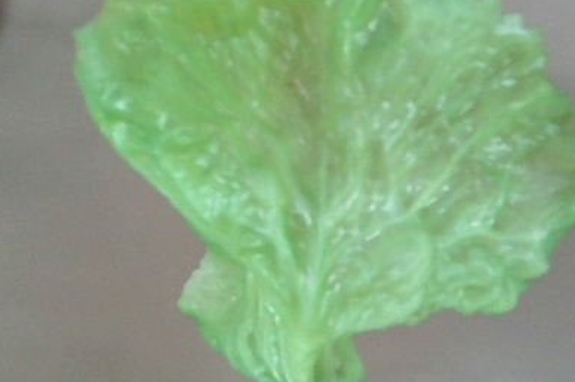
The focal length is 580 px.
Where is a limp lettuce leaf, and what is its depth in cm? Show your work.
Pixel: (362, 138)
Edge pixels: (185, 216), (505, 15)
Size in pixels = sqrt((505 - 185)^2 + (216 - 15)^2) = 378 px
Actual size: about 7.9 cm
Depth = focal length * actual size / size in pixels = 580 * 7.9 / 378 = 12.1 cm
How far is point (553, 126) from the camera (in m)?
0.131
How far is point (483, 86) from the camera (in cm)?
12.0
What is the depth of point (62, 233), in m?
0.527
